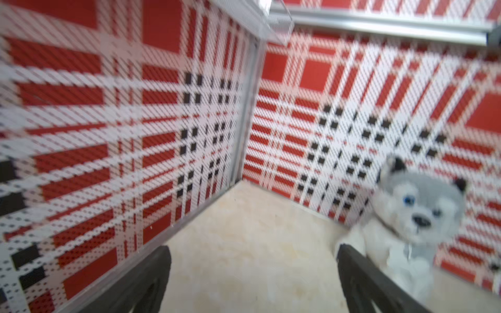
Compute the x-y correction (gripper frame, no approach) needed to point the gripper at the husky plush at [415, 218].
right 24.2 centimeters / down 11.1 centimeters
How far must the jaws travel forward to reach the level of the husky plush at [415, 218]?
13.1 centimeters
